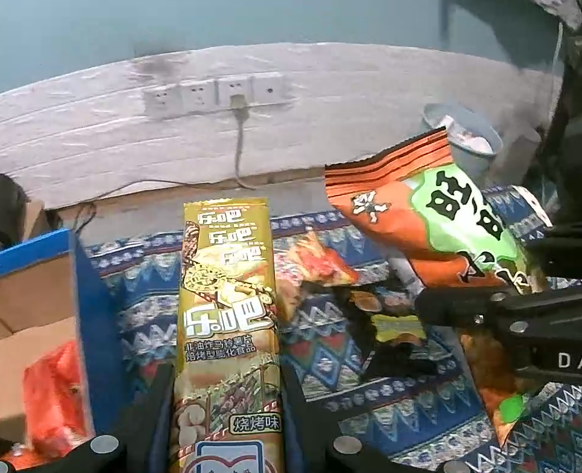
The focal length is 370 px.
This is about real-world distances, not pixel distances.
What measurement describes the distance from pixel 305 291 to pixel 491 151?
77.4cm

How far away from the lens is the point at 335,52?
0.834 m

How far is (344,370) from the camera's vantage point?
0.333 meters

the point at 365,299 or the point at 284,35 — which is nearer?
the point at 365,299

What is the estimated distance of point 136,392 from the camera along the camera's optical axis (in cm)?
27.3

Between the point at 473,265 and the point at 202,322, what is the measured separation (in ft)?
0.376

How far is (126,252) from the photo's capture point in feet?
1.240

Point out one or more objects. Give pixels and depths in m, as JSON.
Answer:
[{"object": "orange-red pack", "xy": [55, 404], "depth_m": 0.211}, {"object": "blue patterned cloth", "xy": [400, 415], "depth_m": 0.307}, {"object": "dark pack", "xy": [387, 330], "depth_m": 0.330}, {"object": "long gold snack pack", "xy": [228, 330], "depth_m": 0.111}, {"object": "open cardboard box", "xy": [6, 319], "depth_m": 0.289}]

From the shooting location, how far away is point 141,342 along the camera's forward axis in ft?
1.003

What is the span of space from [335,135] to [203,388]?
38.89 inches

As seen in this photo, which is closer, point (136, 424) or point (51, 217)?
point (136, 424)

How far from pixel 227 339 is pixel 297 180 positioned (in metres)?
0.995

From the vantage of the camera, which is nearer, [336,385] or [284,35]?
[336,385]

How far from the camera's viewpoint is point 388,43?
844 mm

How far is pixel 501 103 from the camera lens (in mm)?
1076

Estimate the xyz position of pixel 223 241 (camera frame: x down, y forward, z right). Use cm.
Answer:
(0.2, 13.3, -2.4)

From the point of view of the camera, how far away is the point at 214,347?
10.7 centimetres

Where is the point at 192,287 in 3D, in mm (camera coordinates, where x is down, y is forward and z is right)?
(17, 120, -33)
